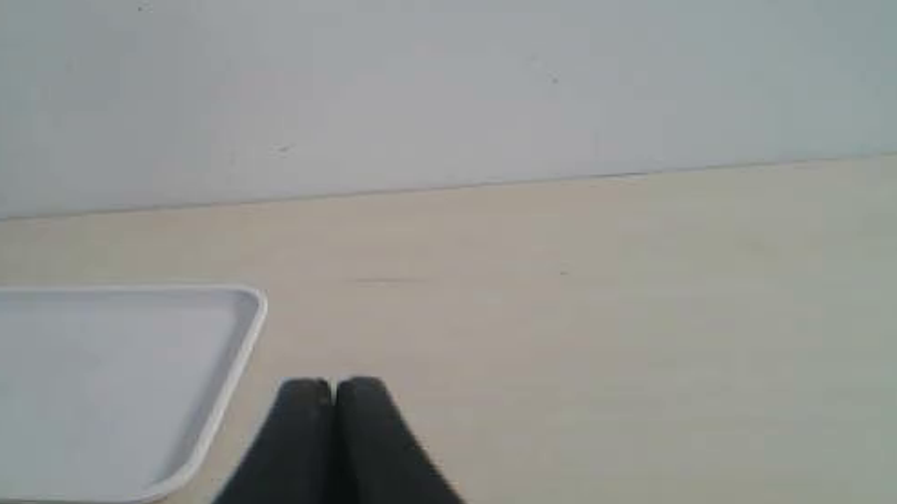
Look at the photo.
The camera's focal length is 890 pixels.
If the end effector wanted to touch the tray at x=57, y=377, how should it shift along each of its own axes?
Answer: It's 0.152 meters to the left, 0.205 meters down and 0.351 meters forward in the gripper's frame.
